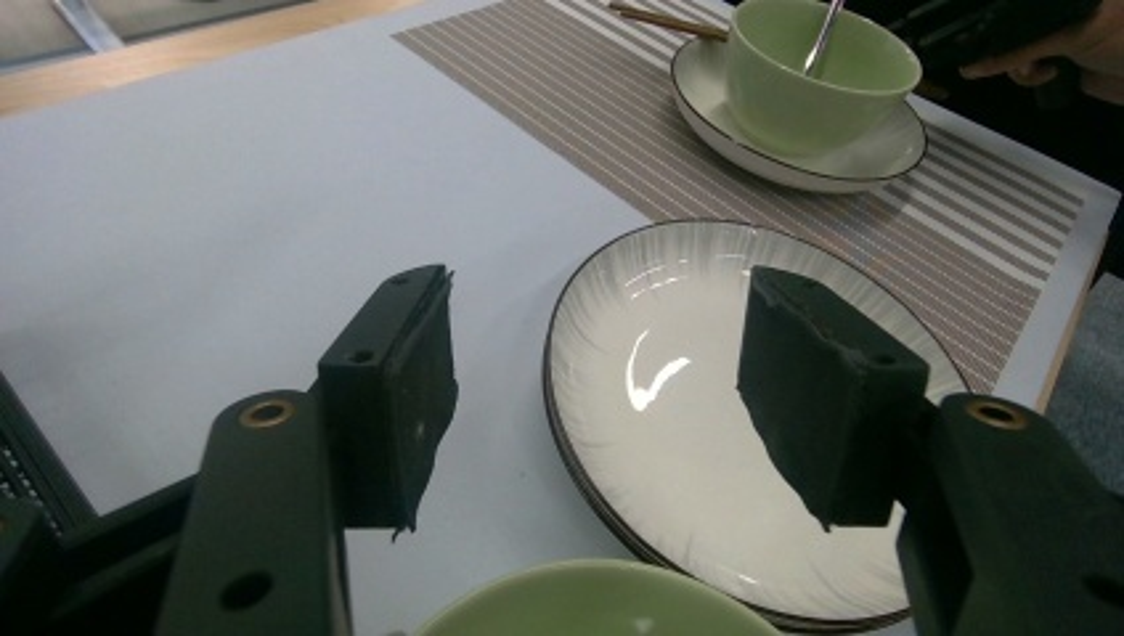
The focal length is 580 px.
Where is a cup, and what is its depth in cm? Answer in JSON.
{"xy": [801, 112], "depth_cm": 34.6}
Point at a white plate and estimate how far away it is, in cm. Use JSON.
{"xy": [677, 478], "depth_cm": 22.9}
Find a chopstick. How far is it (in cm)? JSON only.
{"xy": [709, 33], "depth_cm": 43.0}
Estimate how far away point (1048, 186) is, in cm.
42.8
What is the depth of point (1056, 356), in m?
0.32
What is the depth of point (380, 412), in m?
0.07
